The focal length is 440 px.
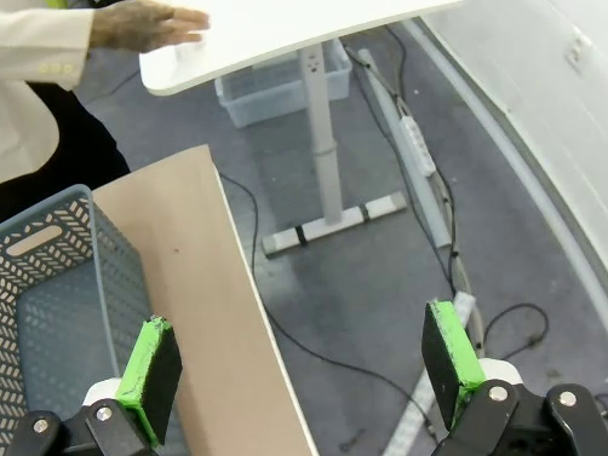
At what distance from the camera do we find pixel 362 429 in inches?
45.62

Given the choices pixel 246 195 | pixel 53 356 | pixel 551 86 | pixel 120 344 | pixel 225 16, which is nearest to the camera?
pixel 120 344

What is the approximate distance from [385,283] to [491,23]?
91.8 cm

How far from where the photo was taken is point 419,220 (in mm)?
1470

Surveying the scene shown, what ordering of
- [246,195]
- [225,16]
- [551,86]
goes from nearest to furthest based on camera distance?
1. [225,16]
2. [551,86]
3. [246,195]

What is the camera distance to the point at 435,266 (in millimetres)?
1381

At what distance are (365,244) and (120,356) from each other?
3.795ft

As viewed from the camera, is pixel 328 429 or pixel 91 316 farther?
pixel 328 429

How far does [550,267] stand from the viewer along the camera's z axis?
51.72 inches

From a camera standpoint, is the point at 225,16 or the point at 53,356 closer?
the point at 53,356

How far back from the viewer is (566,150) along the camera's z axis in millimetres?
1126

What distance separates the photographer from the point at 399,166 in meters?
1.61

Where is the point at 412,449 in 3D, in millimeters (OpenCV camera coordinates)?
(306, 634, 1121)

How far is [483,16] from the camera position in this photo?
124.1 cm

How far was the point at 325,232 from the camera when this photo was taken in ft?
4.76

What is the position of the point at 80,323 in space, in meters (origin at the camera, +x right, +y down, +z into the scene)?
(-0.278, 0.119, 0.490)

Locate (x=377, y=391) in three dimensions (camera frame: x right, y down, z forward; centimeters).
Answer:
(21.1, 47.6, 120.8)

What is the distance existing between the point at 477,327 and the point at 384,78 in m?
1.15

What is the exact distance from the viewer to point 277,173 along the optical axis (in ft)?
5.37

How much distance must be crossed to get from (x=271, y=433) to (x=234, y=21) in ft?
2.26

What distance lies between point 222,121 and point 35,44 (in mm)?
1446

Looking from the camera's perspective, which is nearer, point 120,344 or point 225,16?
point 120,344

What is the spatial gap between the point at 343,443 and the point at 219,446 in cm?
86.2
